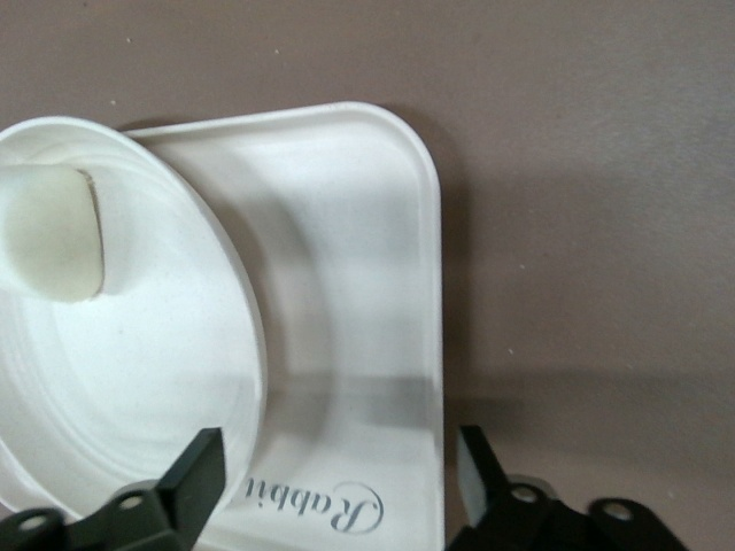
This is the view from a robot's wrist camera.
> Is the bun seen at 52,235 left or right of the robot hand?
Left
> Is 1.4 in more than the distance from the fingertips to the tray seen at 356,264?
No
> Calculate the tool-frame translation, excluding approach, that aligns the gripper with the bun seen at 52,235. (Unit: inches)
Left by 5.1 in / up by 2.9 in
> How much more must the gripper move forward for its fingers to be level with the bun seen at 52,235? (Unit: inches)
Approximately 1.7 in
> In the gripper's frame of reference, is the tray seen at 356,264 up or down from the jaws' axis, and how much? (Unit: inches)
Up by 2.5 in
